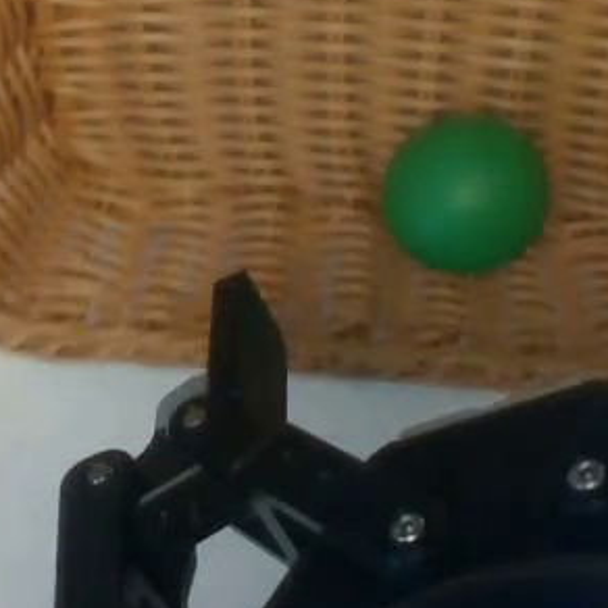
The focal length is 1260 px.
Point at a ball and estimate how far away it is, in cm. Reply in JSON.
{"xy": [465, 182], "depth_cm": 32.0}
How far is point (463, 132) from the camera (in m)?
0.326
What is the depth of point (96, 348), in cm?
34.4
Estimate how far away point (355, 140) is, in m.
0.350
